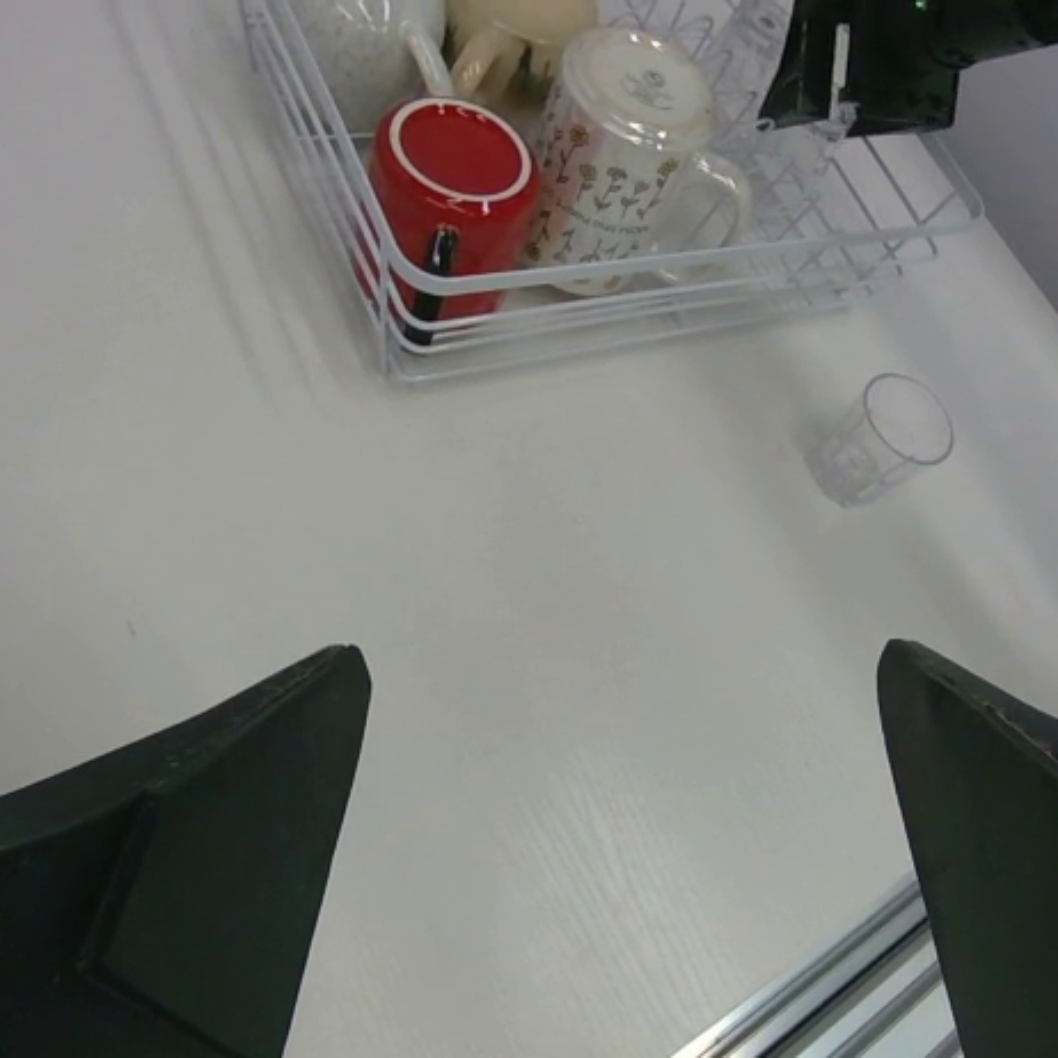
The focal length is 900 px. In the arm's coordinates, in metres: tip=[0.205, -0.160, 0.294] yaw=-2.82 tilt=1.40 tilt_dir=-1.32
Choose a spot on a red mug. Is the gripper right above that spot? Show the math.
Red mug: pixel (456, 182)
Where the gripper would land: (389, 900)
Offset right in the picture ≈ -0.023 m, ignoring height (the point only appears right of the landing spot because of the viewpoint)
Offset up in the picture ≈ 0.306 m
Picture right, in the arm's axes = (cos(yaw), sin(yaw)) = (cos(-2.82), sin(-2.82)) = (-0.949, -0.316)
Picture up, in the arm's axes = (-sin(yaw), cos(yaw)) = (0.316, -0.949)
Move = offset right × picture right + offset up × picture up = -0.023 × (-0.949, -0.316) + 0.306 × (0.316, -0.949) = (0.119, -0.283) m
Target = tip + move = (0.205, -0.160) + (0.119, -0.283) = (0.324, -0.443) m
Length of the move = √(0.119² + (-0.283)²) = 0.307 m
Lined up (within 0.02 m)? 0.307 ≥ 0.02, so no
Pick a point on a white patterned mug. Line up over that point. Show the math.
White patterned mug: pixel (630, 108)
Where the gripper would land: (389, 900)
Offset right in the picture ≈ 0.053 m
Offset up in the picture ≈ 0.356 m
Picture right, in the arm's axes = (cos(yaw), sin(yaw)) = (cos(-2.82), sin(-2.82)) = (-0.949, -0.316)
Picture up, in the arm's axes = (-sin(yaw), cos(yaw)) = (0.316, -0.949)
Move = offset right × picture right + offset up × picture up = 0.053 × (-0.949, -0.316) + 0.356 × (0.316, -0.949) = (0.062, -0.355) m
Target = tip + move = (0.205, -0.160) + (0.062, -0.355) = (0.267, -0.515) m
Length of the move = √(0.062² + (-0.355)²) = 0.360 m
Already lined up (within 0.02 m)? 0.360 ≥ 0.02, so no
